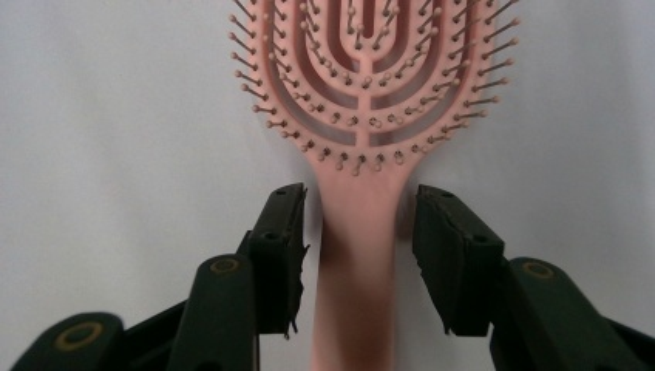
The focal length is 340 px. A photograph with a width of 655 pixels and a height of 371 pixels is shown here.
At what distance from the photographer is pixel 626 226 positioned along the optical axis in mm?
108

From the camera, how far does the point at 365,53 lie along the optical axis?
7.8 centimetres

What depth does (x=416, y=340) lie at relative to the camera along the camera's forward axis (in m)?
0.12

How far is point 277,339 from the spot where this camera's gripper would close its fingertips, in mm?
57

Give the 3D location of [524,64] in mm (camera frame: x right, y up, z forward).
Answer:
(61, 37, 103)

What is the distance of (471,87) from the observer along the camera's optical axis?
0.260 feet

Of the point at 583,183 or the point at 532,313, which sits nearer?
the point at 532,313

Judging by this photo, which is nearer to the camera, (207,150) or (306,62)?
(306,62)

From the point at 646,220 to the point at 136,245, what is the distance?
17.3 cm

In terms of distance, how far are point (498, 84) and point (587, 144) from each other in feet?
0.12

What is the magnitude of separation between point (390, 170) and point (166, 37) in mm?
87

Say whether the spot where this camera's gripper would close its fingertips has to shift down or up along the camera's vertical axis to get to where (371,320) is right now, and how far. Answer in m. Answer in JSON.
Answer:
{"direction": "down", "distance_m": 0.027}

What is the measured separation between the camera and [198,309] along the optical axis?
5.3 cm

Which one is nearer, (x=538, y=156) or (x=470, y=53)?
(x=470, y=53)

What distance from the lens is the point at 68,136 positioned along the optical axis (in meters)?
0.12

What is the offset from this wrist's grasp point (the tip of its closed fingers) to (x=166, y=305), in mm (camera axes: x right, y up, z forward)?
(-69, -38, 12)

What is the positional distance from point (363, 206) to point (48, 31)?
0.396ft

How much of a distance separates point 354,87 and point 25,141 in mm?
121

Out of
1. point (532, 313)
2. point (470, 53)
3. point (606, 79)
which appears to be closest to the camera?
point (532, 313)

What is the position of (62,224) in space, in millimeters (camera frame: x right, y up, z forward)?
(-97, -15, 122)

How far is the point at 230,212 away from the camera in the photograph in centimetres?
11.7

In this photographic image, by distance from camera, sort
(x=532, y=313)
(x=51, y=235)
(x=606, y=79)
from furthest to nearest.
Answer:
1. (x=51, y=235)
2. (x=606, y=79)
3. (x=532, y=313)

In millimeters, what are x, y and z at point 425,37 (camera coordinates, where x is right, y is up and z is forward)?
(23, 34, 76)

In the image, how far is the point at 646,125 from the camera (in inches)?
4.05

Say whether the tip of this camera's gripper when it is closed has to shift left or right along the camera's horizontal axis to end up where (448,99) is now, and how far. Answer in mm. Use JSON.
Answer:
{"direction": "right", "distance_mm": 20}

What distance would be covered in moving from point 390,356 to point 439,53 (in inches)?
2.97

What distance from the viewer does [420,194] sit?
9.2cm
